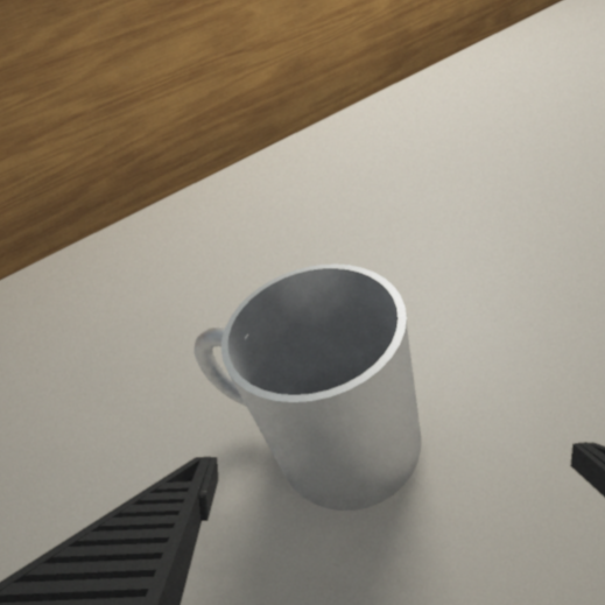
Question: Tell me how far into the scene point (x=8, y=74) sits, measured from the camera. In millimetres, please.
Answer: 497 mm

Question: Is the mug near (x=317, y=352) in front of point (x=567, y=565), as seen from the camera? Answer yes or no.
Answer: no

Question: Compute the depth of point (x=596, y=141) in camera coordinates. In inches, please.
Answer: 16 in

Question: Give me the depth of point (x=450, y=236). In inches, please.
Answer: 14 in

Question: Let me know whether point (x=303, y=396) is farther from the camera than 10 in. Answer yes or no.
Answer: no

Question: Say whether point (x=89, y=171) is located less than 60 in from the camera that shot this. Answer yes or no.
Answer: yes

